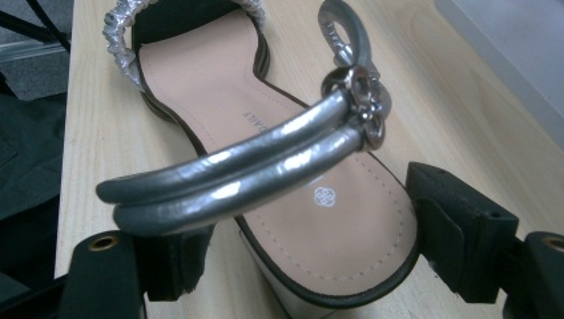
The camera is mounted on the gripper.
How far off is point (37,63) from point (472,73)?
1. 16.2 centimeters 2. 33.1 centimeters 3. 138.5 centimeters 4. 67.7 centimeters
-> 3.
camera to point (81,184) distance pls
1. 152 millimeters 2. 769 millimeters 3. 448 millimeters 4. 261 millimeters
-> 1.
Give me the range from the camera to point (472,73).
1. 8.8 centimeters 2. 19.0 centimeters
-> 2.
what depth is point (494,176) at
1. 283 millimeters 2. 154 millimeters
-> 2.
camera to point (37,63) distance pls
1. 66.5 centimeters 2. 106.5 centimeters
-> 2.
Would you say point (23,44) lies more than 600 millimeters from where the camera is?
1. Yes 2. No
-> 1.
